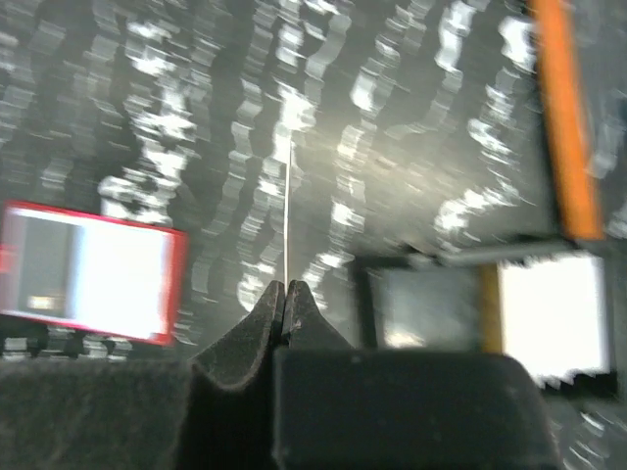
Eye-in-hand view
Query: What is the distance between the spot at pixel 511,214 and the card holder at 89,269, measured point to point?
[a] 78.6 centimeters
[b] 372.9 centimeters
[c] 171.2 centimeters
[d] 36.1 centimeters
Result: d
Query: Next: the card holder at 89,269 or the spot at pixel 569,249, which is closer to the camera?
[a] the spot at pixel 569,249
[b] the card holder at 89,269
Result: a
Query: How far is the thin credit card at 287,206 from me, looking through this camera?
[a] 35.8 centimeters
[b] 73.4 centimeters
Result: a
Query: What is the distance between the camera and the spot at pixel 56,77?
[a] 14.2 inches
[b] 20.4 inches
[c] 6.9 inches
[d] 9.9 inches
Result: a
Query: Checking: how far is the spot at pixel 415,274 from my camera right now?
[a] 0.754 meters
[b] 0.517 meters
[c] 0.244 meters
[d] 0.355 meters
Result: d
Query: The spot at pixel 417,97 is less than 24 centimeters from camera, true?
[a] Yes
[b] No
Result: b
